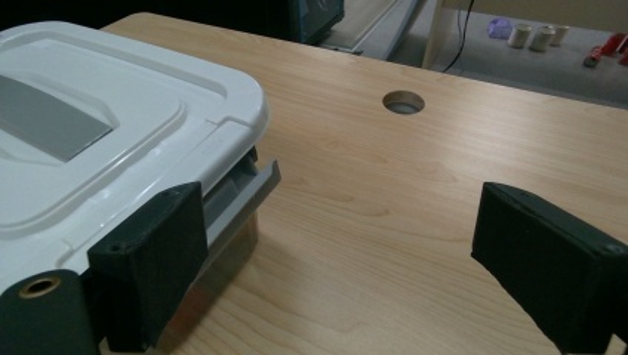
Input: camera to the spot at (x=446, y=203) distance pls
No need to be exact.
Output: 0.28 meters from the camera.
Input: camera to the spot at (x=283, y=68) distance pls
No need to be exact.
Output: 0.45 meters from the camera.
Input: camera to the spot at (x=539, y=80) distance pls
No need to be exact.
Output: 1.57 meters from the camera.
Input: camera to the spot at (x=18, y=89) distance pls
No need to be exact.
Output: 0.19 meters from the camera.
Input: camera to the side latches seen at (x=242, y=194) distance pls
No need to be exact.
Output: 0.14 meters from the camera.
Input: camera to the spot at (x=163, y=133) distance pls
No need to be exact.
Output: 0.17 meters from the camera.
